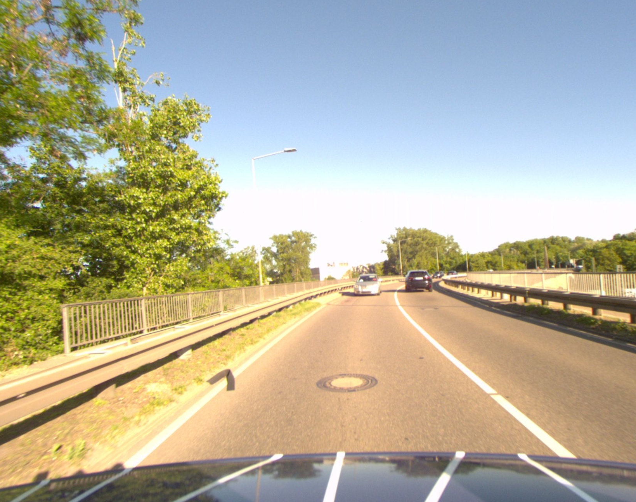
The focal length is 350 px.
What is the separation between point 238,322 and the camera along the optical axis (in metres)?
8.06

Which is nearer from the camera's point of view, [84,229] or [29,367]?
[29,367]

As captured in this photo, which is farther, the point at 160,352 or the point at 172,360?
the point at 172,360

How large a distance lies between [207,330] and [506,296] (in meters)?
13.3

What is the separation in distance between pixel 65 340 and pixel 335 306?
1199cm

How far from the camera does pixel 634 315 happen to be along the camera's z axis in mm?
6906

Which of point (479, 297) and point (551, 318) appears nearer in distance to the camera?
point (551, 318)

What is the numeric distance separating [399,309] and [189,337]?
10594mm

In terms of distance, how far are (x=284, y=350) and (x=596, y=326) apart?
24.0ft

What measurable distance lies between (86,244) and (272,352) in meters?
9.19

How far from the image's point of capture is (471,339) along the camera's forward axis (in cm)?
779

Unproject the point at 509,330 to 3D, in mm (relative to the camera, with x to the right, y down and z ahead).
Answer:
(4999, 2078, 8700)

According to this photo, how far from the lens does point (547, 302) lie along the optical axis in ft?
34.0

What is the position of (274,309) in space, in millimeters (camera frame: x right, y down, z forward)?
(-1348, 1903, 11382)

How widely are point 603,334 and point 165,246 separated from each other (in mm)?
11711

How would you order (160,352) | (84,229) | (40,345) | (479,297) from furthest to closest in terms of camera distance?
(479,297) → (84,229) → (40,345) → (160,352)

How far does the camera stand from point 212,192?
39.3 ft

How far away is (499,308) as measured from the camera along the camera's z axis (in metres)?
13.2

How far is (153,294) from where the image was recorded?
35.2 ft

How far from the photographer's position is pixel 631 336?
6.63m

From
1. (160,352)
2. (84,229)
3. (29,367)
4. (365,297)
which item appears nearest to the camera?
(160,352)

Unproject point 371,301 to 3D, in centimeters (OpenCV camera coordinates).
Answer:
(293, 274, 1858)

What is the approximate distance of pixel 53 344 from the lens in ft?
26.7
